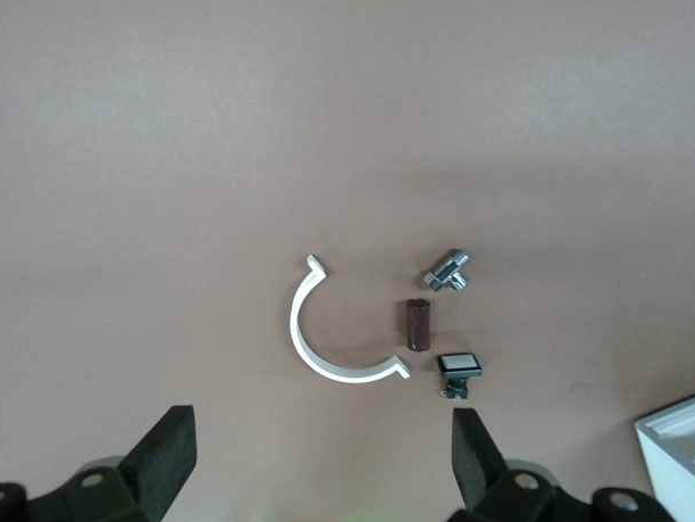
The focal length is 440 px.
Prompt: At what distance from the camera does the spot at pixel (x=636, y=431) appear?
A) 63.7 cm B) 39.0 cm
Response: A) 63.7 cm

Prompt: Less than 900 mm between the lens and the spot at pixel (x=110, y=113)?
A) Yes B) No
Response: A) Yes

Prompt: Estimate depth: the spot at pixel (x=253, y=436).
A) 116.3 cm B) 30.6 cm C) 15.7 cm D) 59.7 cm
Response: D) 59.7 cm

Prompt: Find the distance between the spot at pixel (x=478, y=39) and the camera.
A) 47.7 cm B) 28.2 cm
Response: A) 47.7 cm

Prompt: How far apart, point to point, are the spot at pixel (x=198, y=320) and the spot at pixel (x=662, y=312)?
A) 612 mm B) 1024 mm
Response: A) 612 mm

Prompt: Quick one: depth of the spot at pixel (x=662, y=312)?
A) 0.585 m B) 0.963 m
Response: A) 0.585 m

